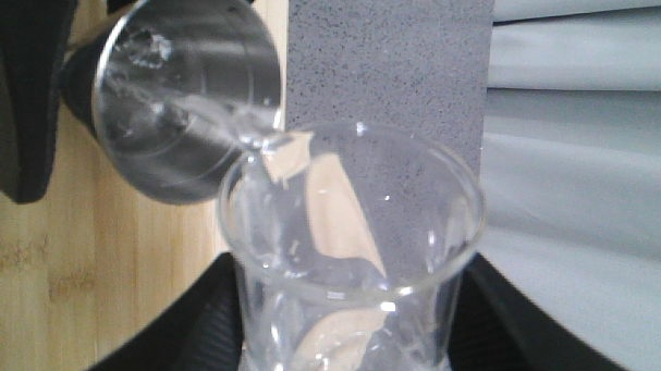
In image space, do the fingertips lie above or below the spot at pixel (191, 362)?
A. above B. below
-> A.
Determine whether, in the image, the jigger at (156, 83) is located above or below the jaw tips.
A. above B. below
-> A.
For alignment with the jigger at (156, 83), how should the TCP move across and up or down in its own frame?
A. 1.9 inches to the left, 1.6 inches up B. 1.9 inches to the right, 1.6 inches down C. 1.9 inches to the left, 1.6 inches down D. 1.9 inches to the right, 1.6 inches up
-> A.
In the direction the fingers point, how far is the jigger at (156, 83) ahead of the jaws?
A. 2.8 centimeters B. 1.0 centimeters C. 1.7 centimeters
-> A.
